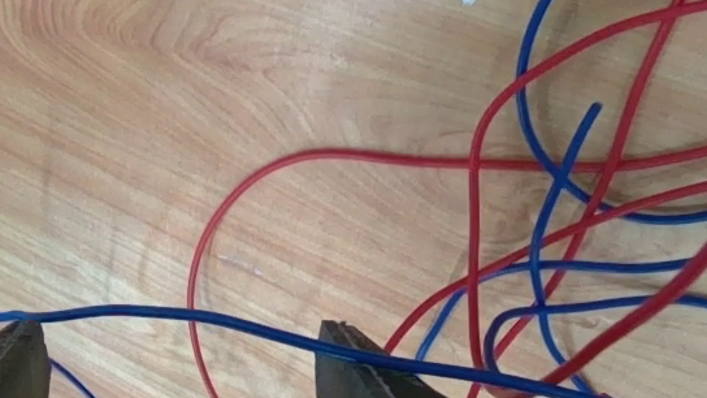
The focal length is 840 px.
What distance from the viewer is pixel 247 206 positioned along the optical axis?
0.692 ft

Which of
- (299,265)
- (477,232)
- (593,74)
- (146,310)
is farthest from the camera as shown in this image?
(146,310)

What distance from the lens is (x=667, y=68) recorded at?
0.542ft

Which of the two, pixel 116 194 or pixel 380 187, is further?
pixel 116 194

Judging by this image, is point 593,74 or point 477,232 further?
point 477,232

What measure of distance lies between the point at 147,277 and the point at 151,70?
2.50 inches

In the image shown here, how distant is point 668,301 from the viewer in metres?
0.183

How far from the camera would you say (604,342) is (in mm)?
193

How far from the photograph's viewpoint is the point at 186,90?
0.202 m

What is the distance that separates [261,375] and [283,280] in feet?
0.115

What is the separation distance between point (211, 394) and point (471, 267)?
9.5 centimetres

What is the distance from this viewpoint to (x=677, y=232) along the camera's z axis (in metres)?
0.177

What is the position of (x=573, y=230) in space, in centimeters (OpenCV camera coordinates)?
(4.3, 0.7, 18.3)

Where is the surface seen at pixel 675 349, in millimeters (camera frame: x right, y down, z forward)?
(65, 32, 189)

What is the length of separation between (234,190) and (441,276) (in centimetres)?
5.4

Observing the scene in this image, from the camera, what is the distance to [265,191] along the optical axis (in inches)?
8.15

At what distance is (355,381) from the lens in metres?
0.112
